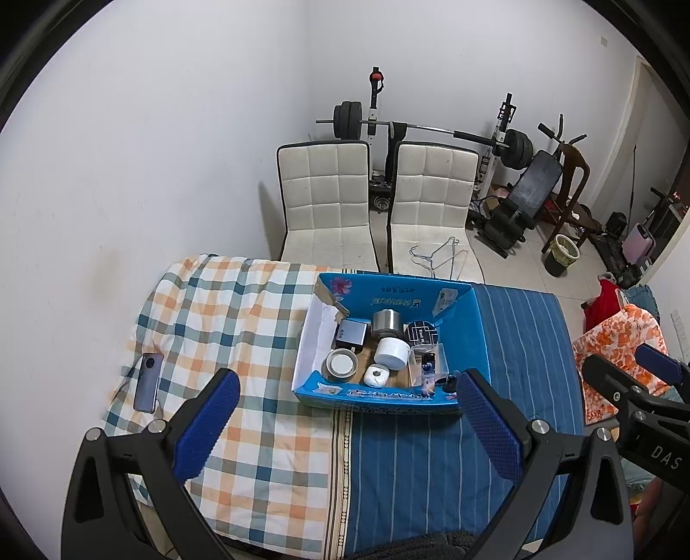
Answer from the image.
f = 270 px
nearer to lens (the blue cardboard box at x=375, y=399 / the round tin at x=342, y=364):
blue cardboard box
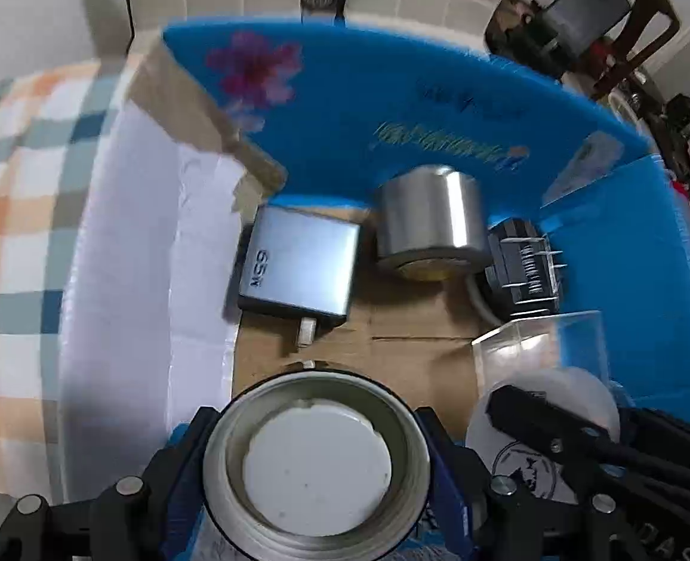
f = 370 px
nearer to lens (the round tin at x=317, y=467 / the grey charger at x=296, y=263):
round tin
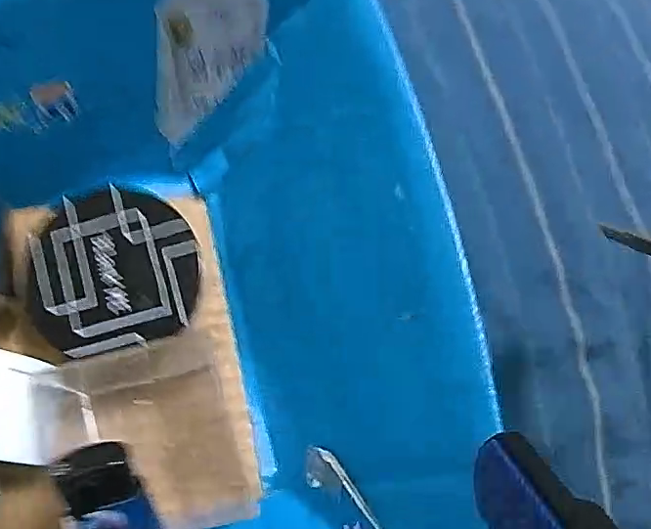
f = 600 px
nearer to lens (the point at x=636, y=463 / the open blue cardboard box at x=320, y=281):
open blue cardboard box at x=320, y=281
